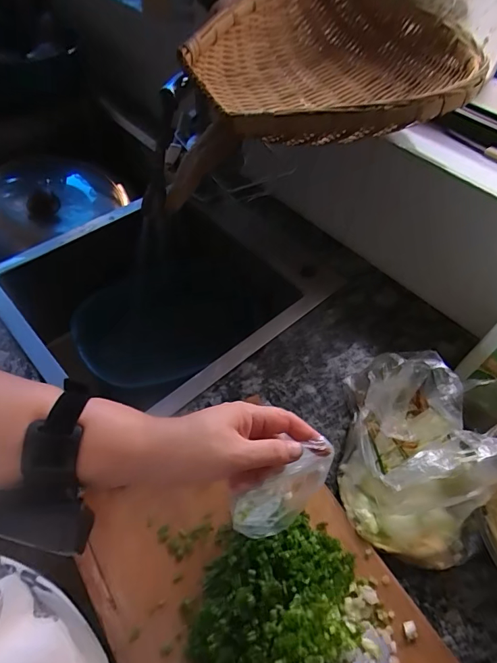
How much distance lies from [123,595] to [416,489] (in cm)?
30.8

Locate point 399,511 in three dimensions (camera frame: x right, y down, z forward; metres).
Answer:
(0.157, 0.187, 0.452)

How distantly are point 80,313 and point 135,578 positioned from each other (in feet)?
1.555

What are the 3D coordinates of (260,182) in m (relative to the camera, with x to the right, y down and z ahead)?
(0.018, -0.215, 0.598)

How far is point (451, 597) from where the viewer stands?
0.447 metres

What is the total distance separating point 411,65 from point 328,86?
12.3cm

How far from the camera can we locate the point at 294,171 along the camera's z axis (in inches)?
23.45

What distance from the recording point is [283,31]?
65.3cm

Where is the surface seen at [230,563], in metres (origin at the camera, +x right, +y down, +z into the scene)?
(-0.018, 0.223, 0.413)

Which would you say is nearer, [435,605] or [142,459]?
[142,459]

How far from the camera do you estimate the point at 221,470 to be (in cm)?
31.4

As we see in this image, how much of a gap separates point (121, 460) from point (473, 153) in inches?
23.46

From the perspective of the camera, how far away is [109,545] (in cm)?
42.2

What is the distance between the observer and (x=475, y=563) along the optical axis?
18.25 inches

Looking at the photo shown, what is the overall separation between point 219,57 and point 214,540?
634 mm

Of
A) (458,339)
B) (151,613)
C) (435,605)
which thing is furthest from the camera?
(458,339)

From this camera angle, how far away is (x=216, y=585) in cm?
40.4

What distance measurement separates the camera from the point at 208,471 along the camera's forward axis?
1.024 feet

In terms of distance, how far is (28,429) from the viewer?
0.289 metres

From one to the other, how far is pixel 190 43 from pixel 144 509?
1.858ft

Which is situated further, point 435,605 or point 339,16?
point 339,16

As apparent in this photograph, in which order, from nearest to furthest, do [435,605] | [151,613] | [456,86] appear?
1. [151,613]
2. [435,605]
3. [456,86]
